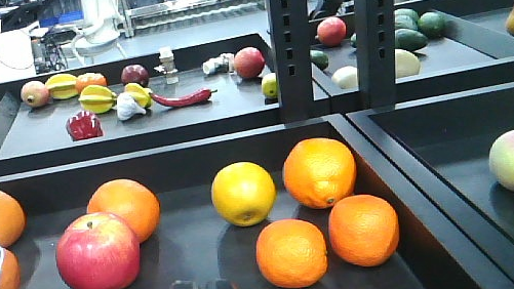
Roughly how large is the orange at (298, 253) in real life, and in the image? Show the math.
Actual size ≈ 7.2 cm
Endpoints: (256, 256), (327, 251)
Size in the image = sqrt((327 - 256)^2 + (256 - 251)^2) = 71 px
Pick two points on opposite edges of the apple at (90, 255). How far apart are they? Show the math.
Actual size ≈ 9.1 cm
Endpoints: (56, 255), (139, 255)
Size in the image = 139 - 56 = 83 px
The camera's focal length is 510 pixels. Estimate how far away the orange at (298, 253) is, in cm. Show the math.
Distance from the camera = focal length * actual size / size in the image = 510 * 7.2 / 71 = 51.7 cm
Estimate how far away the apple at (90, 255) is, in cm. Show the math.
Distance from the camera = focal length * actual size / size in the image = 510 * 9.1 / 83 = 55.9 cm
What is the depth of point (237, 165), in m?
0.668
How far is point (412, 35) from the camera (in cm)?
127.0
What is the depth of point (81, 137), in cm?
105.2
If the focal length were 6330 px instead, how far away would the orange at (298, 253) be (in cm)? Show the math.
Distance from the camera = focal length * actual size / size in the image = 6330 * 7.2 / 71 = 641.9 cm
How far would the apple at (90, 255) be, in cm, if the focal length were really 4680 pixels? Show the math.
Distance from the camera = focal length * actual size / size in the image = 4680 * 9.1 / 83 = 513.1 cm
